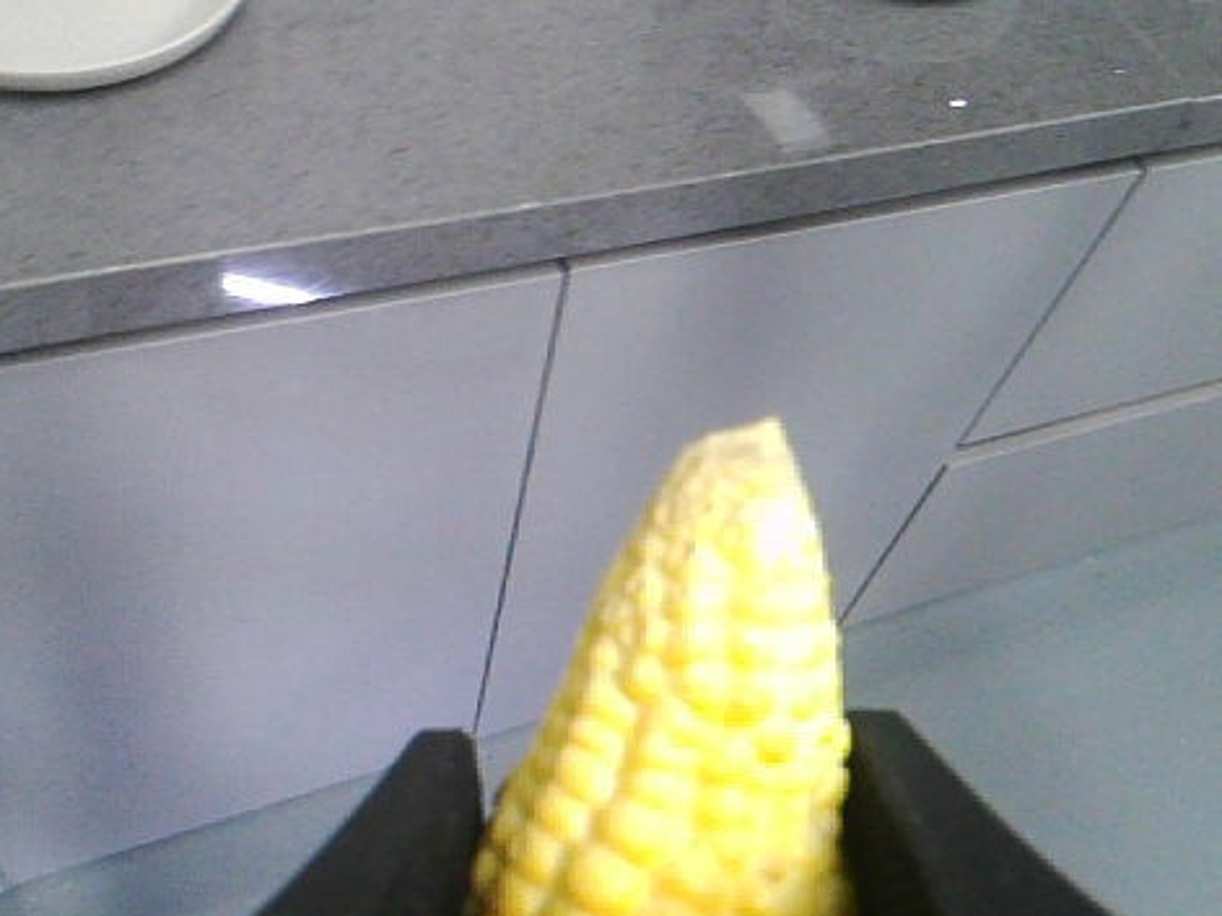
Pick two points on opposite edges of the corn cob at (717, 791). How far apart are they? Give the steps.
Actual span ≈ 2.9 cm
Endpoints: (504, 791), (844, 791)
Span in the image = 844 − 504 = 340 px
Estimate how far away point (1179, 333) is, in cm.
109.1
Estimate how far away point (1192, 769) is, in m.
1.547
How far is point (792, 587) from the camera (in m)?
0.105
